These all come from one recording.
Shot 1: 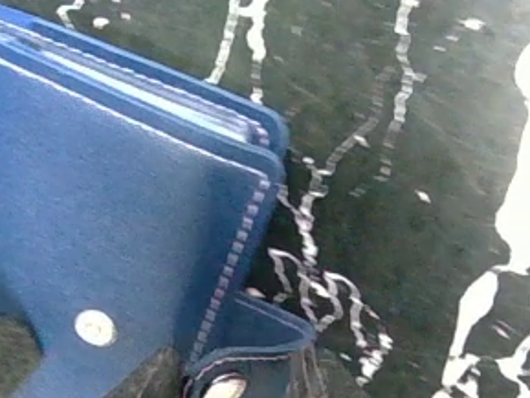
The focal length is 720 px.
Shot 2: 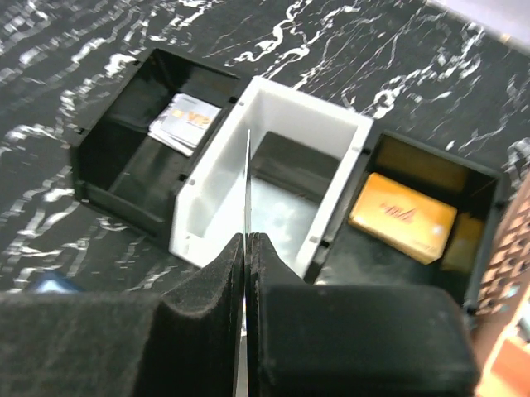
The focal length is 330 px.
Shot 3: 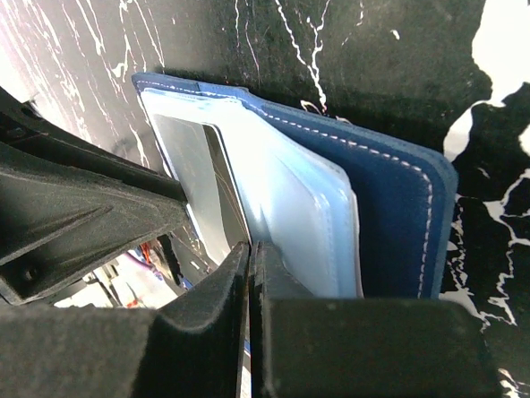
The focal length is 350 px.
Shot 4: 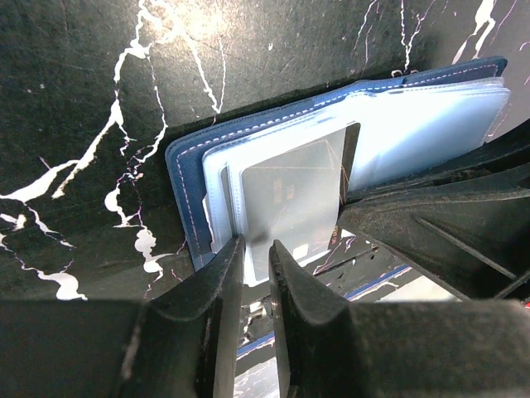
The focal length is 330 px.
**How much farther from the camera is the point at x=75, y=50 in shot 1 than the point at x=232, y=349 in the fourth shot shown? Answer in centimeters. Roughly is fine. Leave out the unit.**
5

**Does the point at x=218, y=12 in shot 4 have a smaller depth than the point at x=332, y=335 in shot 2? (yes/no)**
No

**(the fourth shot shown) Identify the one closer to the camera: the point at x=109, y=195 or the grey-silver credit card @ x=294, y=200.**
point at x=109, y=195

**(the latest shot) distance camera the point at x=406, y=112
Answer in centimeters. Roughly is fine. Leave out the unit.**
14

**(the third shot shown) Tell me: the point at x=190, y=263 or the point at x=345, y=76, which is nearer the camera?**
point at x=345, y=76

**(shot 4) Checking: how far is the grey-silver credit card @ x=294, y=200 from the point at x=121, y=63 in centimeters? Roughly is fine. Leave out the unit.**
9

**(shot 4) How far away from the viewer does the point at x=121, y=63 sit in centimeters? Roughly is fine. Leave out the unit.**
9

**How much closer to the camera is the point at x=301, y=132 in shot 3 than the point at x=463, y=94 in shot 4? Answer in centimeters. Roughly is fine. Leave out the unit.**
4

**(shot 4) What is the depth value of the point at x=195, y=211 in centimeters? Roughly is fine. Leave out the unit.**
12

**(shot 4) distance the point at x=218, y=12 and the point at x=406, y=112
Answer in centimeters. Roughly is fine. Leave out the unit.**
9

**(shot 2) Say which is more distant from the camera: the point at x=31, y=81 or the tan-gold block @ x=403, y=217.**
point at x=31, y=81

